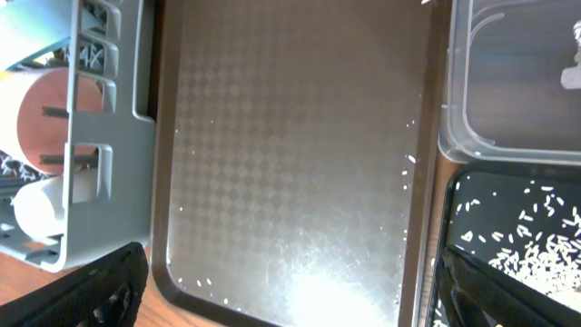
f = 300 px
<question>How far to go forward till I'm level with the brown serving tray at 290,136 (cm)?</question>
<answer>20.9 centimetres</answer>
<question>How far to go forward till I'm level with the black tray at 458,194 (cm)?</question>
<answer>13.4 centimetres</answer>
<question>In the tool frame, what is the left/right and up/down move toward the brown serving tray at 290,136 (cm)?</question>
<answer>0.2 centimetres to the right; 2.9 centimetres down</answer>
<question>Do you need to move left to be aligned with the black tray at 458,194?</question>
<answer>no</answer>
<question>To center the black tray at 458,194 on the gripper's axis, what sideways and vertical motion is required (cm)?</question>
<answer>13.8 centimetres to the right; 5.1 centimetres down</answer>
